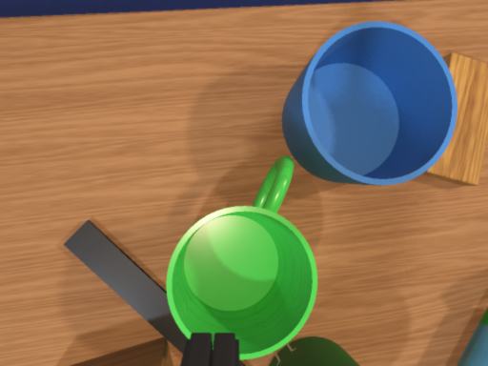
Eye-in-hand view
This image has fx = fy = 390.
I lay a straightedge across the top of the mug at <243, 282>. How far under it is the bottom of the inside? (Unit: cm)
6.5 centimeters
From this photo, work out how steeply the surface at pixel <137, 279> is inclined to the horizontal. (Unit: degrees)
0 degrees
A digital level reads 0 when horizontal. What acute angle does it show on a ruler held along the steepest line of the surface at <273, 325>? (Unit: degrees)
86 degrees
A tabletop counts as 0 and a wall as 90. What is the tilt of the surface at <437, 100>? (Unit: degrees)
88 degrees
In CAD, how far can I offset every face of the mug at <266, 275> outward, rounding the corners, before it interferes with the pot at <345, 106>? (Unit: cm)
1.1 centimeters
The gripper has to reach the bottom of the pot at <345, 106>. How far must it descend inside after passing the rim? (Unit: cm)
6.0 centimeters
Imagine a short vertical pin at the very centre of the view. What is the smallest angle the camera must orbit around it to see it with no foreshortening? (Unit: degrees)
82 degrees
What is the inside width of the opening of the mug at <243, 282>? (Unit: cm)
8.3 centimeters
